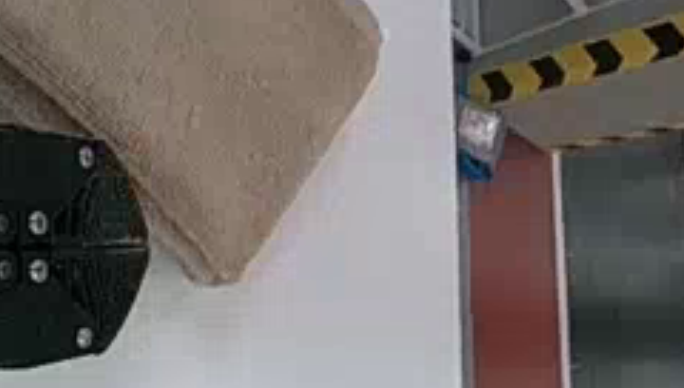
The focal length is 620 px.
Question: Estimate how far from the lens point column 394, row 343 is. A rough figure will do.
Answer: around 39 centimetres

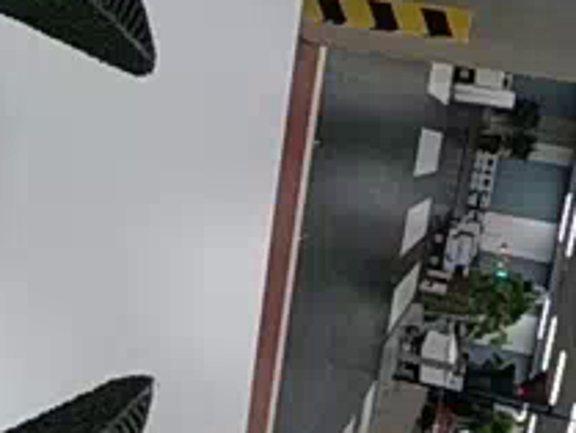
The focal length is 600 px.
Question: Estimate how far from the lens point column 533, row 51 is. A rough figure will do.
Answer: around 196 centimetres

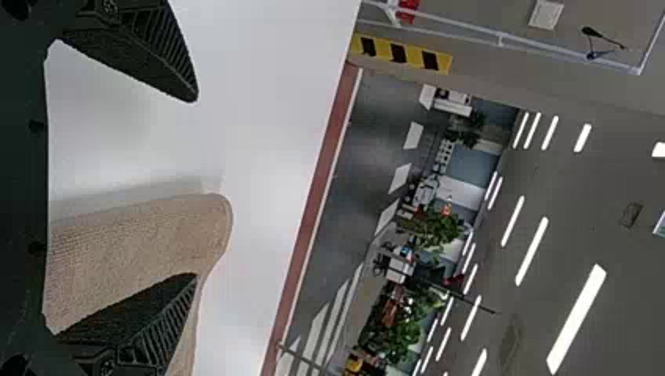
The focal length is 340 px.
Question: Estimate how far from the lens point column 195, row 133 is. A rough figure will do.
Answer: around 29 centimetres

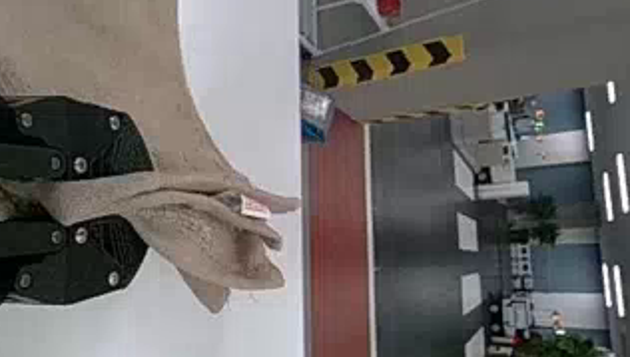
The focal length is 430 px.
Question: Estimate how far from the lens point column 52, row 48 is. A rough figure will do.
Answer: around 24 centimetres

